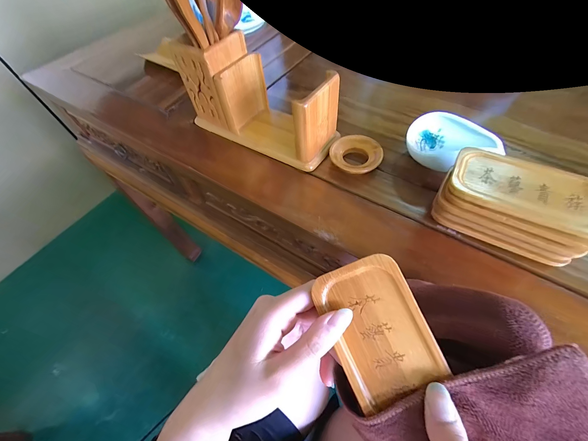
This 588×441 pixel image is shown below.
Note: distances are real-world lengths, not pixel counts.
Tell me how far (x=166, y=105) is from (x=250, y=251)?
0.899 ft

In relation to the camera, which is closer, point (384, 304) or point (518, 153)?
point (384, 304)

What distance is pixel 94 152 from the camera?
0.569 metres

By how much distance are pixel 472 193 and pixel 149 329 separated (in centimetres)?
150.7

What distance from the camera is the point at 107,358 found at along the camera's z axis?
48.51 inches

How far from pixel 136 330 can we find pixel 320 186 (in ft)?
4.711

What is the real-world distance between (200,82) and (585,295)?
0.422 metres

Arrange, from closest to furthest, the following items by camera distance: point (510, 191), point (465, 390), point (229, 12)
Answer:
1. point (465, 390)
2. point (510, 191)
3. point (229, 12)

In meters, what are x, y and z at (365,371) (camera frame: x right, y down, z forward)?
(0.046, 0.097, 0.166)

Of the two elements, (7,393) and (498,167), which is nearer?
(498,167)

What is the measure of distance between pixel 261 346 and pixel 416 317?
0.096 m

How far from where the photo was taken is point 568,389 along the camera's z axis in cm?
12.7

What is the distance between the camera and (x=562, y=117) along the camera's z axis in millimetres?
329

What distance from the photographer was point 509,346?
0.144 m

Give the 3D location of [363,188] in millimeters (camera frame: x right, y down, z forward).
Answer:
(77, -36, 286)

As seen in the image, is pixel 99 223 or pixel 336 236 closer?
pixel 336 236

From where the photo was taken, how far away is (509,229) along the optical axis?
0.204 m

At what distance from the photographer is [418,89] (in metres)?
0.468

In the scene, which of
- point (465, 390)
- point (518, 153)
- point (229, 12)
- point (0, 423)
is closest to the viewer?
point (465, 390)

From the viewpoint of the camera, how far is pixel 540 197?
7.76 inches

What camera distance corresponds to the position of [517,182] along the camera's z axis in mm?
206

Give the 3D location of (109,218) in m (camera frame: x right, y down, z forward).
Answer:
(-0.943, -0.008, 1.322)

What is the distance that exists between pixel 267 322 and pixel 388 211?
0.168 m
